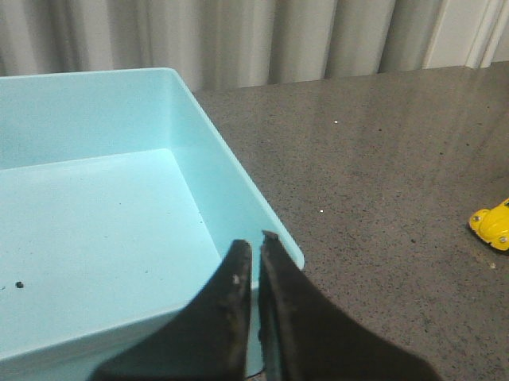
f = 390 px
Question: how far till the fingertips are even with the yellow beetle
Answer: 23.5 cm

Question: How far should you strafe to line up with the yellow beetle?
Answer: right 22.7 cm

